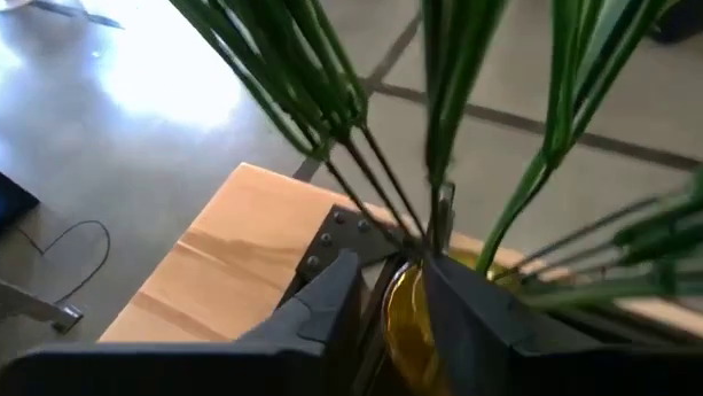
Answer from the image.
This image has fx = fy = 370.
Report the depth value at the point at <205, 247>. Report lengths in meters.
It's 0.3 m away.

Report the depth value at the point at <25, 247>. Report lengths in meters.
It's 1.4 m away.

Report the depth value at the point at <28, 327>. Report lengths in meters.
It's 1.2 m away.

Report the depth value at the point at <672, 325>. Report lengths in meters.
It's 0.2 m away.

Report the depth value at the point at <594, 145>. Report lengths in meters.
It's 1.3 m away.

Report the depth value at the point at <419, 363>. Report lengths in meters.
It's 0.2 m away.

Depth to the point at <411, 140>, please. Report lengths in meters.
1.5 m or so.

